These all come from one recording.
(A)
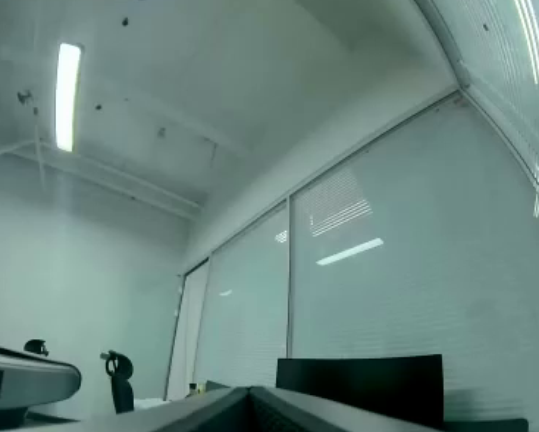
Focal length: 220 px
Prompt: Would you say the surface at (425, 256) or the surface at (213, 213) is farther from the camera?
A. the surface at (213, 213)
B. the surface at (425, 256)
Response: A. the surface at (213, 213)

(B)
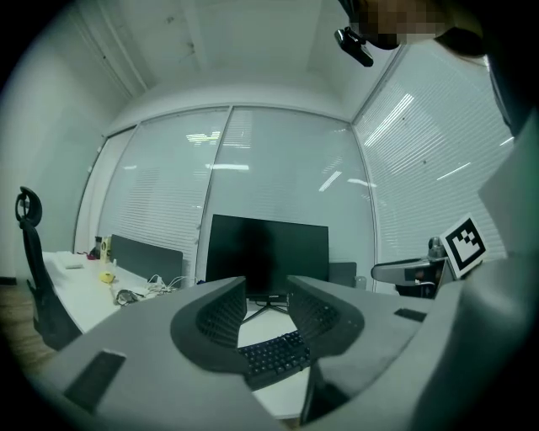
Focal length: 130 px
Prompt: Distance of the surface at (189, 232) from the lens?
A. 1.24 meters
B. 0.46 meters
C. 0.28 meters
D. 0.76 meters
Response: D. 0.76 meters

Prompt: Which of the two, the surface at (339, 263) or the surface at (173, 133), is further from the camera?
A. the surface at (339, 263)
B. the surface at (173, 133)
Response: B. the surface at (173, 133)

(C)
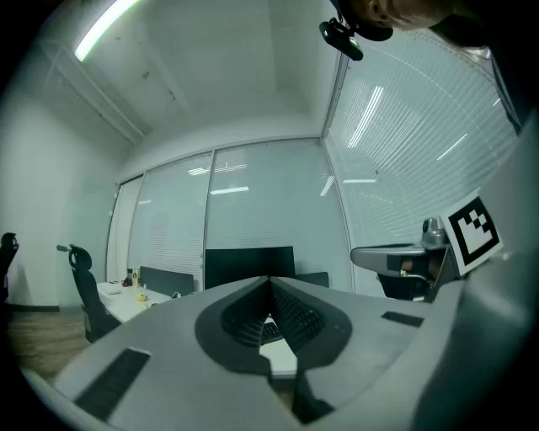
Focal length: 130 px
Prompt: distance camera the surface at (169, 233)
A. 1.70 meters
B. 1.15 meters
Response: B. 1.15 meters

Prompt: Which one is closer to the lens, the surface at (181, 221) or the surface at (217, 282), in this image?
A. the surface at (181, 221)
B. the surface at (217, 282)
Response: B. the surface at (217, 282)

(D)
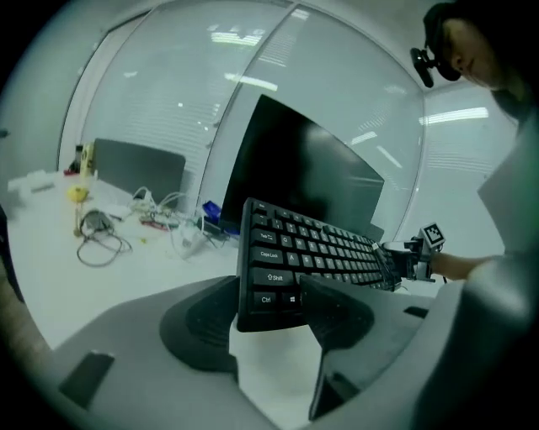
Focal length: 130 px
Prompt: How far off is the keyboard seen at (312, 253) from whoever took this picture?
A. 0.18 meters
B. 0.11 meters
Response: B. 0.11 meters

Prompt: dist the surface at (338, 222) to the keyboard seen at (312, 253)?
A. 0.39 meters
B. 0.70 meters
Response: A. 0.39 meters

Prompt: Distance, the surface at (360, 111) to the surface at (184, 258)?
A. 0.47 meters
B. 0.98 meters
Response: B. 0.98 meters

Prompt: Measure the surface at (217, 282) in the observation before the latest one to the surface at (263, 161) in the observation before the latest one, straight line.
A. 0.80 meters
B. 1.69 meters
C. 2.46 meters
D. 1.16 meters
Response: D. 1.16 meters

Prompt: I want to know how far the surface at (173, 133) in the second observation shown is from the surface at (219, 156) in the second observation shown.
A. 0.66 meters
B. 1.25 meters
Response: A. 0.66 meters

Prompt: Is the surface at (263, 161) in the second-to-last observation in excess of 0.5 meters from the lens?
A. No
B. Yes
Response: B. Yes

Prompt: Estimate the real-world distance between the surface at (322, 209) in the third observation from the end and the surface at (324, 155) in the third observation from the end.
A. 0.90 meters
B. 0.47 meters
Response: B. 0.47 meters

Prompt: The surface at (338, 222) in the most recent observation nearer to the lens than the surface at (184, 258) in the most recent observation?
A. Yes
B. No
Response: B. No

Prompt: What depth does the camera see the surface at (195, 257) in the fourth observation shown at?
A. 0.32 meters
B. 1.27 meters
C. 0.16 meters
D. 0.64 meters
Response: A. 0.32 meters

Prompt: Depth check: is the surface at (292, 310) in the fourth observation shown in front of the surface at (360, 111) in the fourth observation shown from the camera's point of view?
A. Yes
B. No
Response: A. Yes

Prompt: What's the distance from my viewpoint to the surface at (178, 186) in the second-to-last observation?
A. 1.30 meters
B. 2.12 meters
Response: A. 1.30 meters

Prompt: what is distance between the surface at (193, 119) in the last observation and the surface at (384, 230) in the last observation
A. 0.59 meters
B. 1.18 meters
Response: B. 1.18 meters

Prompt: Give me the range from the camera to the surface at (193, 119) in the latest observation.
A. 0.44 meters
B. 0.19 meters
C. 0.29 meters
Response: A. 0.44 meters

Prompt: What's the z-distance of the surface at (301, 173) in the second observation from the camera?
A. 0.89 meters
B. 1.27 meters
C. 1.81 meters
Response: A. 0.89 meters

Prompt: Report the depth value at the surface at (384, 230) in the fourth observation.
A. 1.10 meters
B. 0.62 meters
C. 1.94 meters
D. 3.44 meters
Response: B. 0.62 meters

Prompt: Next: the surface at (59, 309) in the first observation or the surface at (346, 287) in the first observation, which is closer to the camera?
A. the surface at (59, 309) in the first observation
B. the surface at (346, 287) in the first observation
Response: B. the surface at (346, 287) in the first observation

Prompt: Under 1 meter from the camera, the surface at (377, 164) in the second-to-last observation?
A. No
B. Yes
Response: B. Yes

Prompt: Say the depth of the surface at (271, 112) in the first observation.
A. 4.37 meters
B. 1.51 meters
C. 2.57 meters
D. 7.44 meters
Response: C. 2.57 meters

